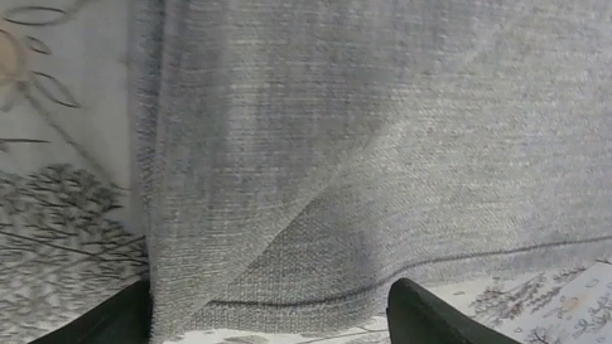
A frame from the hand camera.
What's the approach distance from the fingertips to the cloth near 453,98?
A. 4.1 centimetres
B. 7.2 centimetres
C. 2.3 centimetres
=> A
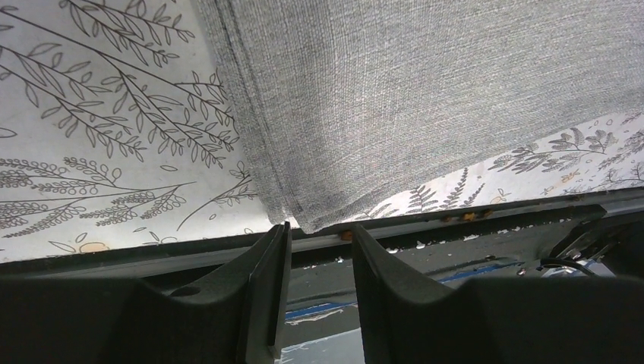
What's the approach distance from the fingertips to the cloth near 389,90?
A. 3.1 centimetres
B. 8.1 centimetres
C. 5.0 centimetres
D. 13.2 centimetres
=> A
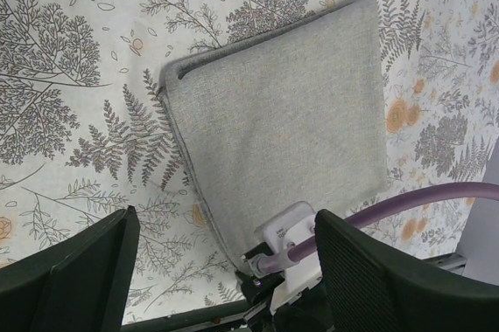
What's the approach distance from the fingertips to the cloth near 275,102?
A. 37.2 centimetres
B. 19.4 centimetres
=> B
